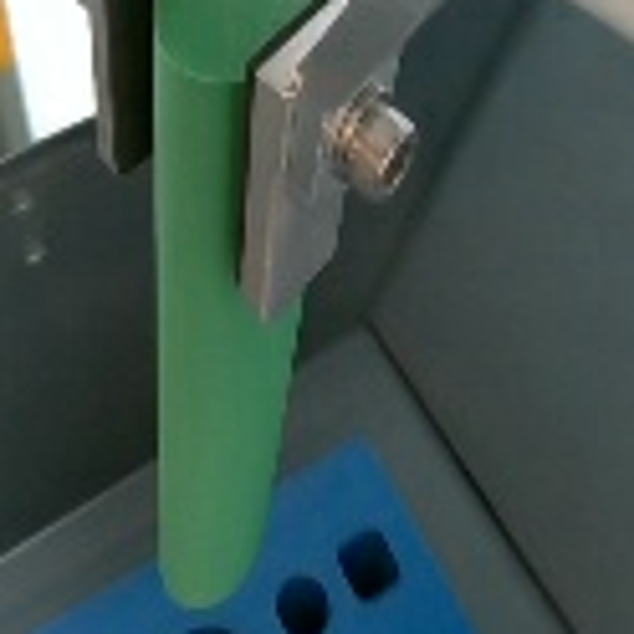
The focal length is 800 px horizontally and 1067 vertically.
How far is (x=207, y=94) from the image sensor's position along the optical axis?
0.123 metres

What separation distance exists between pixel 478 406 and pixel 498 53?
0.140 meters

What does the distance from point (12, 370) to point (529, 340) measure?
256mm

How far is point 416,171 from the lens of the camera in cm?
45.1

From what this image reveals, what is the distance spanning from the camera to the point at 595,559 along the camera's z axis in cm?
40.0

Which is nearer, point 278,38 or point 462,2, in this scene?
point 278,38

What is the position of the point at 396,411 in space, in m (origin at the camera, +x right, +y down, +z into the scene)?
(0.042, 0.040, 0.455)

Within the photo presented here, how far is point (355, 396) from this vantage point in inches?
17.99

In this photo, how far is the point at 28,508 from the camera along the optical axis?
38.5cm

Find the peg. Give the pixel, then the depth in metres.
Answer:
[217,360], 0.165 metres

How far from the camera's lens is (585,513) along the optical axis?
403 mm

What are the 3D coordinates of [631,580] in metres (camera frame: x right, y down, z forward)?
(0.141, 0.091, 0.390)

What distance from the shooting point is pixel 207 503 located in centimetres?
20.1

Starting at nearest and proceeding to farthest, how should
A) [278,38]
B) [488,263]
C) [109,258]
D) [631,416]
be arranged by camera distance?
[278,38] < [109,258] < [631,416] < [488,263]

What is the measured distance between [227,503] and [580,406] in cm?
25.5

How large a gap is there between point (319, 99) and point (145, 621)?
255mm

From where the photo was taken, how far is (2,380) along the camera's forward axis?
35.0 cm

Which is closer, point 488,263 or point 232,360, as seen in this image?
point 232,360
